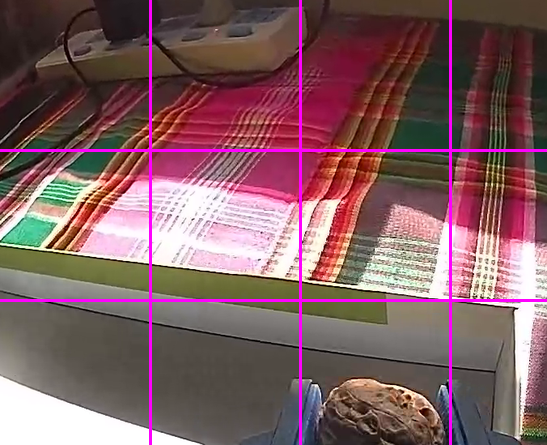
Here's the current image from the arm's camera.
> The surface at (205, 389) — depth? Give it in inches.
6.4 in
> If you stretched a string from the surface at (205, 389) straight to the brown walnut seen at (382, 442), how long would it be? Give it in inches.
3.4 in
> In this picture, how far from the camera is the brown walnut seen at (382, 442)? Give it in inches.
3.5 in
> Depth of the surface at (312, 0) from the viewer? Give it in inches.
16.5 in
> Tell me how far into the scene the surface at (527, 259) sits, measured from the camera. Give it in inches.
7.0 in
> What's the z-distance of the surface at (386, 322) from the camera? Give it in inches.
5.7 in
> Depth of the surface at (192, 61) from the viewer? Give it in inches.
14.1 in
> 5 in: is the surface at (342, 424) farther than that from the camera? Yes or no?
no
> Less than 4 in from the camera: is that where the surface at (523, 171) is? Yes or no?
no
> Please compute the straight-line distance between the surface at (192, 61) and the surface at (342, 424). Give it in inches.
12.5 in
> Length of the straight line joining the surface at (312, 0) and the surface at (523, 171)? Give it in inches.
11.1 in
